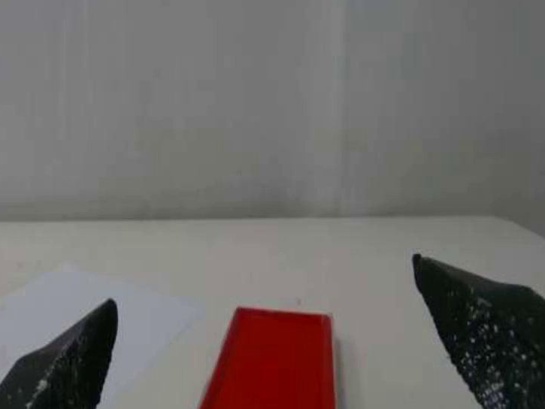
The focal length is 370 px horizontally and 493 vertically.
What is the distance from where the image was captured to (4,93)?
0.572m

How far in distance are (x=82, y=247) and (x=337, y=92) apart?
1.381ft

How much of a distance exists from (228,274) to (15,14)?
18.94 inches

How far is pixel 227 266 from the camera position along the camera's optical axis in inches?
17.07

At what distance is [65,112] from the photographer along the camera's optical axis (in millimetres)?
581

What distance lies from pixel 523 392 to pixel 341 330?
10.25 inches

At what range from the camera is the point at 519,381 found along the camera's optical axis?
8.2 cm

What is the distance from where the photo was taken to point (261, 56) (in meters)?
0.588

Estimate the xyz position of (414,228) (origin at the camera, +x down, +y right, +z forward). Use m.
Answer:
(0.028, 0.211, 0.564)

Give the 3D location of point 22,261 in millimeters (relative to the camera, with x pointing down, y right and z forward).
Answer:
(53, -314, 430)

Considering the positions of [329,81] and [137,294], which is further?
[329,81]

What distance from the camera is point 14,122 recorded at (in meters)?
0.579

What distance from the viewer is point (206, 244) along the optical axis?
1.611ft

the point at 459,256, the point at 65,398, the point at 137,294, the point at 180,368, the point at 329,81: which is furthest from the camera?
the point at 329,81

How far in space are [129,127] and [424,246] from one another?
0.469m

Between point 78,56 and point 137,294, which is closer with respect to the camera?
point 137,294

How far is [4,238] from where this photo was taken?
495 mm

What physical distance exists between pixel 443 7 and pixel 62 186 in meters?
0.652

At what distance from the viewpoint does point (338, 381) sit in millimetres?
279

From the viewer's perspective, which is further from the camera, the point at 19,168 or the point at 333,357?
the point at 19,168

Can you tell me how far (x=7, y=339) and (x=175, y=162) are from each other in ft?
1.123

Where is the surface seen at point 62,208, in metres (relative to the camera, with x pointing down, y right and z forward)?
(0.005, -0.363, 0.600)

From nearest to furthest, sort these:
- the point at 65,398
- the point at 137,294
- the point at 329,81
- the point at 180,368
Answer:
the point at 65,398
the point at 180,368
the point at 137,294
the point at 329,81
